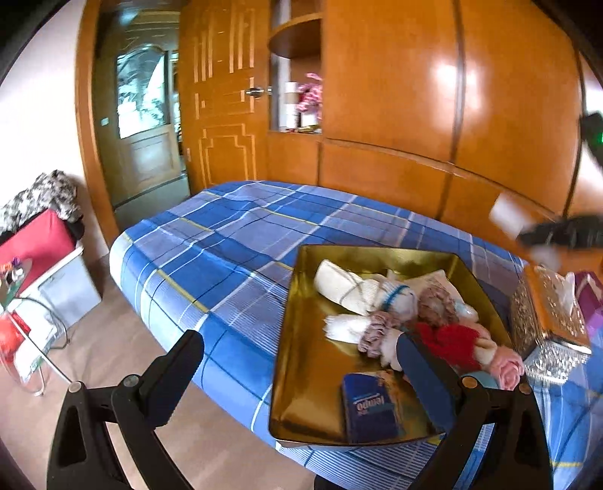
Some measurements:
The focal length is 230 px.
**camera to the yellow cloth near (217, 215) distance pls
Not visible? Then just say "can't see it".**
can't see it

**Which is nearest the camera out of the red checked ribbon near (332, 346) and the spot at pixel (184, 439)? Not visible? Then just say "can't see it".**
can't see it

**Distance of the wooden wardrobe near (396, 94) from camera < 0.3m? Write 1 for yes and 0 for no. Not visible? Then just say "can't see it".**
0

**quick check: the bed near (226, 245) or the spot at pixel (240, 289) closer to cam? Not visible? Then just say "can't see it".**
the spot at pixel (240, 289)

